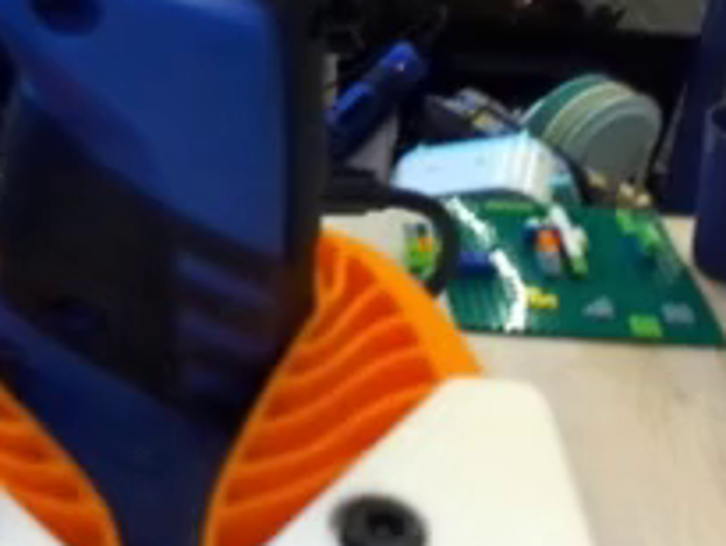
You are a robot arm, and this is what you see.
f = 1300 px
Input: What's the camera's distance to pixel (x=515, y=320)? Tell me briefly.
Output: 791 mm, roughly.
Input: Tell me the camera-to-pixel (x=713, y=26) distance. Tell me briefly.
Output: That's 2293 mm.
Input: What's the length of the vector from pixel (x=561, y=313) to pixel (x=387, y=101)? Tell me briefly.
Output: About 363 mm apart.
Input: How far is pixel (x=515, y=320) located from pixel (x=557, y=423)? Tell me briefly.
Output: My estimate is 91 mm.
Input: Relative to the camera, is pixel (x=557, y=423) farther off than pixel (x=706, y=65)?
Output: nope
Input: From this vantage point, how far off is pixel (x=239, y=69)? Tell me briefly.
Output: 150 mm.
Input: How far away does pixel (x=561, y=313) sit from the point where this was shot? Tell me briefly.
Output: 800 mm.
